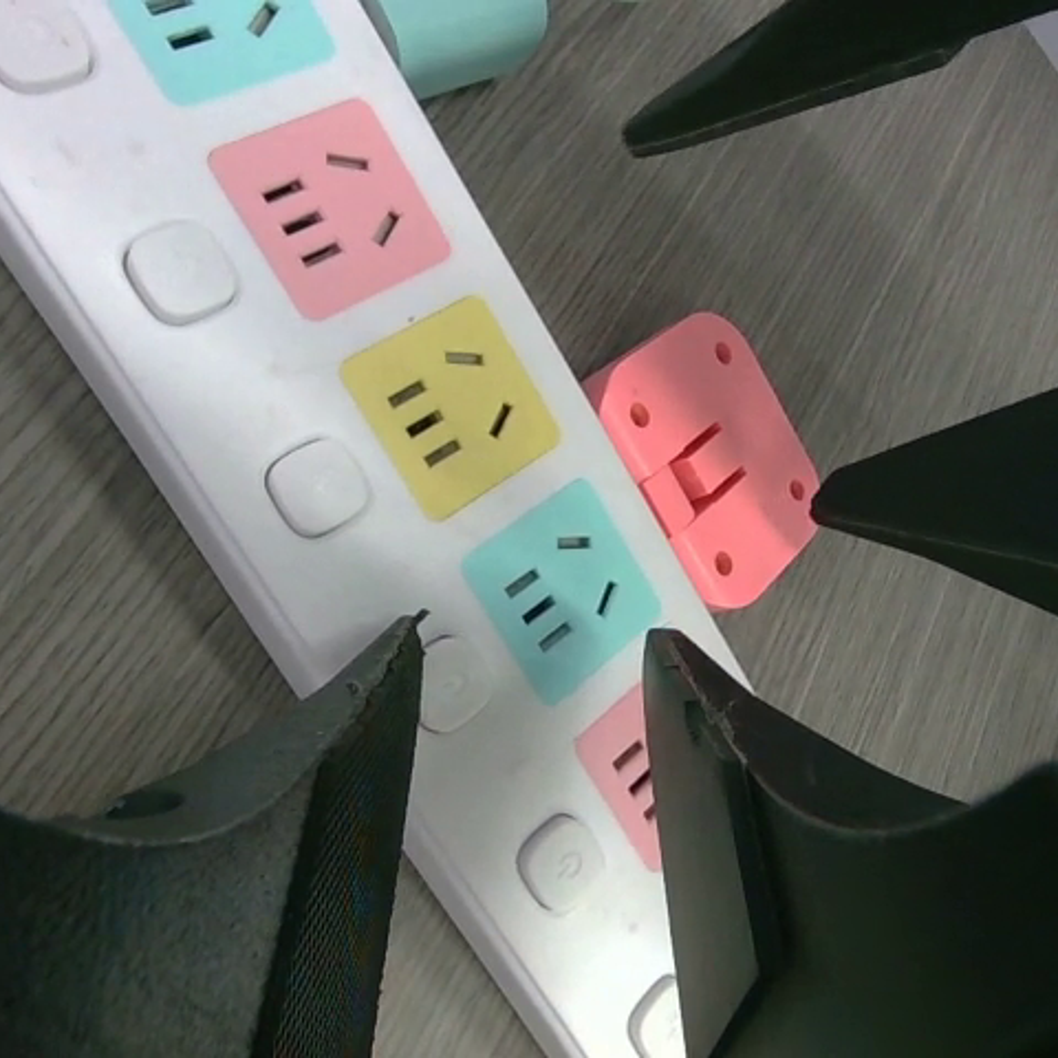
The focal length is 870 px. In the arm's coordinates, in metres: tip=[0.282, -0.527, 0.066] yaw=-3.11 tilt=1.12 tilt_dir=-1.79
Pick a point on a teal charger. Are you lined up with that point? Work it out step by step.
Teal charger: at (450, 45)
Spot straight below the gripper: (499, 644)
Offset right in the image: about -0.013 m
Offset up in the image: about 0.122 m
Image right, in the arm's axes = (cos(yaw), sin(yaw)) = (cos(-3.11), sin(-3.11)) = (-1.000, -0.032)
Image up, in the arm's axes = (-sin(yaw), cos(yaw)) = (0.032, -1.000)
Move = offset right * image right + offset up * image up = -0.013 * (-1.000, -0.032) + 0.122 * (0.032, -1.000) = (0.017, -0.122) m
Goal = tip + move = (0.282, -0.527) + (0.017, -0.122) = (0.299, -0.649) m
Distance to move = sqrt(0.017^2 + (-0.122)^2) = 0.123 m
Lined up (within 0.02 m)? 0.123 >= 0.02, so no
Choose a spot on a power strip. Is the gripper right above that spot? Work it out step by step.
Power strip: at (214, 186)
Spot straight below the gripper: (499, 644)
Offset right in the image: about -0.057 m
Offset up in the image: about 0.076 m
Image right, in the arm's axes = (cos(yaw), sin(yaw)) = (cos(-3.11), sin(-3.11)) = (-1.000, -0.032)
Image up, in the arm's axes = (-sin(yaw), cos(yaw)) = (0.032, -1.000)
Move = offset right * image right + offset up * image up = -0.057 * (-1.000, -0.032) + 0.076 * (0.032, -1.000) = (0.059, -0.074) m
Goal = tip + move = (0.282, -0.527) + (0.059, -0.074) = (0.341, -0.601) m
Distance to move = sqrt(0.059^2 + (-0.074)^2) = 0.095 m
Lined up (within 0.02 m)? 0.095 >= 0.02, so no
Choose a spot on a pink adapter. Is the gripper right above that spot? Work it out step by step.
Pink adapter: at (691, 408)
Spot straight below the gripper: (499, 644)
Offset right in the image: about 0.052 m
Offset up in the image: about 0.056 m
Image right, in the arm's axes = (cos(yaw), sin(yaw)) = (cos(-3.11), sin(-3.11)) = (-1.000, -0.032)
Image up, in the arm's axes = (-sin(yaw), cos(yaw)) = (0.032, -1.000)
Move = offset right * image right + offset up * image up = 0.052 * (-1.000, -0.032) + 0.056 * (0.032, -1.000) = (-0.050, -0.058) m
Goal = tip + move = (0.282, -0.527) + (-0.050, -0.058) = (0.232, -0.585) m
Distance to move = sqrt((-0.050)^2 + (-0.058)^2) = 0.077 m
Lined up (within 0.02 m)? 0.077 >= 0.02, so no
